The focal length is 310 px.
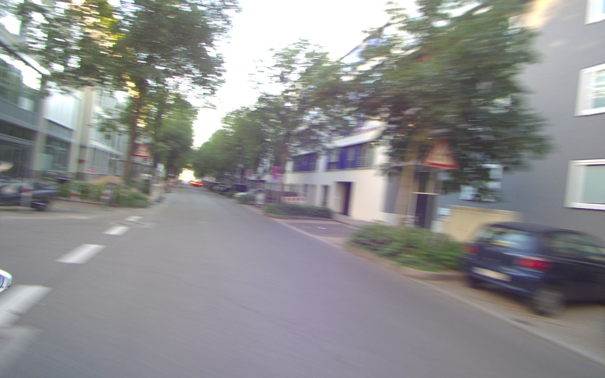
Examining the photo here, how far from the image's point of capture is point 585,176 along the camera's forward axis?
9.86 metres

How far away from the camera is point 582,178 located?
32.6ft

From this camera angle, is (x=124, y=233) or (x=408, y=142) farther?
(x=408, y=142)

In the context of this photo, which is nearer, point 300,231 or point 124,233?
point 124,233

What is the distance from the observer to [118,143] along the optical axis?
4074cm

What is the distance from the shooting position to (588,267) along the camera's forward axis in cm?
579

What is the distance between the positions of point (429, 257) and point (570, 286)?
2606mm

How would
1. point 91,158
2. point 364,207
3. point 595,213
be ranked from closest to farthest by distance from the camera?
1. point 595,213
2. point 364,207
3. point 91,158

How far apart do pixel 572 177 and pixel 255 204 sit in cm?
2188

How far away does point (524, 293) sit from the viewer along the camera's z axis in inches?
214

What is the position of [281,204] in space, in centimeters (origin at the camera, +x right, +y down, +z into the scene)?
(-144, 47, 2014)

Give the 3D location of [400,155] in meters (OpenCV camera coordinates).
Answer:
(2.99, -1.24, 9.62)

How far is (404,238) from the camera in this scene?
8297 mm

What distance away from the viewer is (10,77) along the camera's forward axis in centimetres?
1578

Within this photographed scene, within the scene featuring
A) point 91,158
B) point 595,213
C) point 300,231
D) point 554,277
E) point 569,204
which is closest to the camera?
point 554,277

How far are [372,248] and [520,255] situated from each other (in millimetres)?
3828

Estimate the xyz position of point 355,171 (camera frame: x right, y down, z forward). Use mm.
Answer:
(3815, -1823, 23061)

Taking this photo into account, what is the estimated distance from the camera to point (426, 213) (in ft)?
61.0

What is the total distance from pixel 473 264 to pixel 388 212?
13.1 metres

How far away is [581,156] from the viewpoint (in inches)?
391

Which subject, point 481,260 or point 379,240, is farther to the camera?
point 379,240

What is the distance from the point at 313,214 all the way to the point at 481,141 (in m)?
12.3

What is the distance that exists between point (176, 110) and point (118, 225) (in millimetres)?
15113
